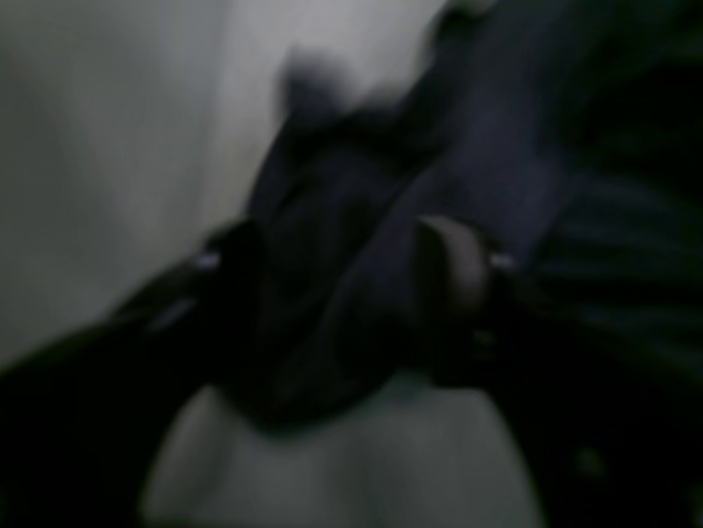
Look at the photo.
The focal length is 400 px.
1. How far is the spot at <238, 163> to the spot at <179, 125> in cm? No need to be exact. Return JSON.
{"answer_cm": 3}
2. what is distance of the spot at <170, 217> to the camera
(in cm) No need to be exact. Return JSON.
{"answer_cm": 18}
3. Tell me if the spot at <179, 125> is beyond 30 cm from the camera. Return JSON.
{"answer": false}
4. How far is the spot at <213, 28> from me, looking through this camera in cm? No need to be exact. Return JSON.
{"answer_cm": 20}
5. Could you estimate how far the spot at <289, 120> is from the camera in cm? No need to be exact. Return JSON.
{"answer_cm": 20}
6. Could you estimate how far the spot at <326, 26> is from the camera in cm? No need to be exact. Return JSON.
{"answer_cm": 21}
